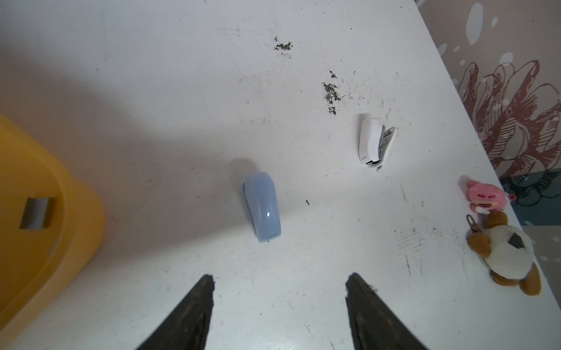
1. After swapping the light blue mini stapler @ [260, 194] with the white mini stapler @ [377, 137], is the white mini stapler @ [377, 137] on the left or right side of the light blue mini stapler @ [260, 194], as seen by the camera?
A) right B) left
B)
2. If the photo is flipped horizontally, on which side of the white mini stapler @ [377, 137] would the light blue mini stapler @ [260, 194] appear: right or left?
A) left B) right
B)
